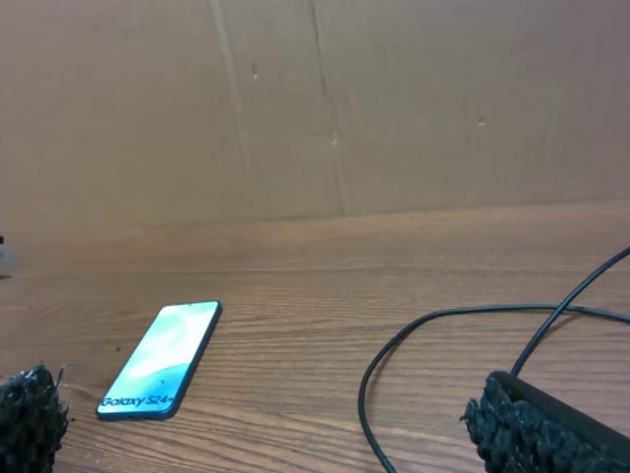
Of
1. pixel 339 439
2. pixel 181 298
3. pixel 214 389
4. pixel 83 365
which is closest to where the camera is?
pixel 339 439

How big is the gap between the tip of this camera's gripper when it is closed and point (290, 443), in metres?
0.239

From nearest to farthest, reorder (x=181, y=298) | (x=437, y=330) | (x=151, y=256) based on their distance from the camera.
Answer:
1. (x=437, y=330)
2. (x=181, y=298)
3. (x=151, y=256)

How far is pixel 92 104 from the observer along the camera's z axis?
0.700 meters

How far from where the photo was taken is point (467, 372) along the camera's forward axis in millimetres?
341

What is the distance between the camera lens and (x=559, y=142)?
54.1 cm

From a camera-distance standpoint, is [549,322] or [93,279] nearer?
[549,322]

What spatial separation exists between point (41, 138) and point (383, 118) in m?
0.638

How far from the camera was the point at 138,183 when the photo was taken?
745 mm

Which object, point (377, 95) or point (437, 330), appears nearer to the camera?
point (437, 330)

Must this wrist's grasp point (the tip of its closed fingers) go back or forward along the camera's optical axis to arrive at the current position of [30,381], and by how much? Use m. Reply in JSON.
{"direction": "back", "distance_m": 0.017}

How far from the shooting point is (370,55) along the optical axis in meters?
0.555

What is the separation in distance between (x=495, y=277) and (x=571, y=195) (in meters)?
0.206

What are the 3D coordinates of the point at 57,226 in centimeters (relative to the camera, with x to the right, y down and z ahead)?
(-54.5, -2.1, 85.2)

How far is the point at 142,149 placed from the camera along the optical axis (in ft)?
2.330

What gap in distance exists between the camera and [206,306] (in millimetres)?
469

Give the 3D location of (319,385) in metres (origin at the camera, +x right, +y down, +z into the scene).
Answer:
(0.003, 0.122, 0.351)

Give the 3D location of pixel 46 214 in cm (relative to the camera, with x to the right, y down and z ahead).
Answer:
(-56.4, -4.5, 84.5)

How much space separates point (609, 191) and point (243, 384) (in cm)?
49.4

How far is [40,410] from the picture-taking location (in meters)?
0.079

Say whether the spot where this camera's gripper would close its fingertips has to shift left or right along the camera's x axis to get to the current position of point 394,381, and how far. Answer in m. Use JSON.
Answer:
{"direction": "right", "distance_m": 0.071}

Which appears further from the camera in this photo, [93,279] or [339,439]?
[93,279]

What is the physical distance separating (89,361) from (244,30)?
466 mm

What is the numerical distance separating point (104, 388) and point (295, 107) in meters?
0.433

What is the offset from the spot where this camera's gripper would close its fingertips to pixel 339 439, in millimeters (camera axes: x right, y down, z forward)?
(25, 108, 208)

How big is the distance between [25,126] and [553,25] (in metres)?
0.858

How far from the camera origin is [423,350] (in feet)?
1.213
